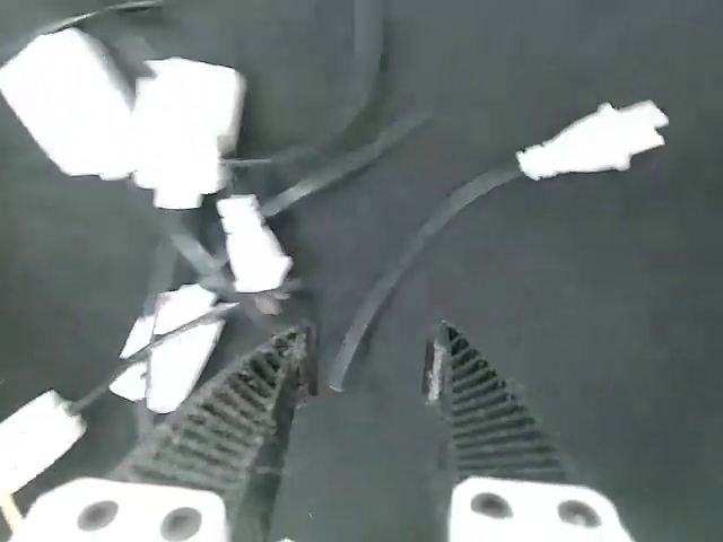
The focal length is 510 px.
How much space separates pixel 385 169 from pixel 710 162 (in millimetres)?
142

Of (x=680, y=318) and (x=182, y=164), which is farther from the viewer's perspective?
(x=680, y=318)

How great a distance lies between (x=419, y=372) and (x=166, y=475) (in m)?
0.18

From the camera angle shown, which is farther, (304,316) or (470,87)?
(304,316)

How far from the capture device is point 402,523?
0.28 meters

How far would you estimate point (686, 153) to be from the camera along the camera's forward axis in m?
0.23

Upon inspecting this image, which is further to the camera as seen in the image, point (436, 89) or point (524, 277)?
point (524, 277)

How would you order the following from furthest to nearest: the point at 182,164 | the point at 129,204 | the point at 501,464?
1. the point at 129,204
2. the point at 182,164
3. the point at 501,464

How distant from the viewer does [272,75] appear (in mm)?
217

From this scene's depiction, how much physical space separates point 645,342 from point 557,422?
5.8 cm

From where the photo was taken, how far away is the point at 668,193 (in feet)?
0.76

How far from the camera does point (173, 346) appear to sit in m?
0.23

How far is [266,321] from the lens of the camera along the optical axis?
0.25 meters

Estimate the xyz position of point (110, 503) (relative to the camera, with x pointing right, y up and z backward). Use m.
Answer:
(-0.035, -0.034, -0.074)

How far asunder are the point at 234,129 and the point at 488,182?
11.3 centimetres

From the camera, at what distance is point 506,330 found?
0.814 ft

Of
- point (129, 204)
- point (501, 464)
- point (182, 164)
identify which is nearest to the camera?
point (501, 464)

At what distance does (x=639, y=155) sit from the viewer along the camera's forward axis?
0.739 ft

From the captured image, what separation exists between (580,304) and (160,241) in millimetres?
198

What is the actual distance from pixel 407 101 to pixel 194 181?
0.10 meters

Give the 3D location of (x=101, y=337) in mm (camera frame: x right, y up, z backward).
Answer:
(-123, -36, -249)

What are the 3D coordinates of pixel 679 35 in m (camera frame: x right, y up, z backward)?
(0.134, 0.094, -0.212)

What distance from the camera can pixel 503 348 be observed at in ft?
0.82
